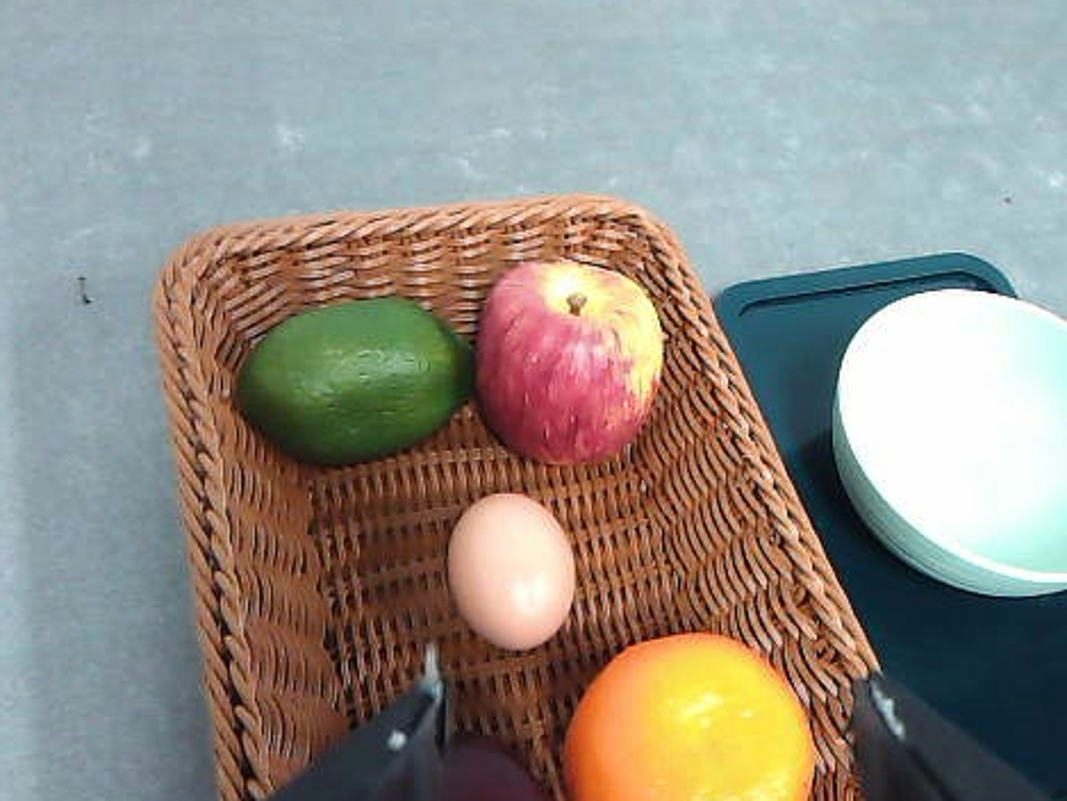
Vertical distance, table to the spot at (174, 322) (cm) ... 6.6
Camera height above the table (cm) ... 36.5
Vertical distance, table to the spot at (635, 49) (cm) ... 0.0
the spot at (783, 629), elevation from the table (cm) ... 4.6
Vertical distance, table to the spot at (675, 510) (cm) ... 1.9
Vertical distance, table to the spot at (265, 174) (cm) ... 0.0
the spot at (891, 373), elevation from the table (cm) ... 3.2
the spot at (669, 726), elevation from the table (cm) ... 7.1
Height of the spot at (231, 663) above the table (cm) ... 6.3
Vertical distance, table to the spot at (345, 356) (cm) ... 6.6
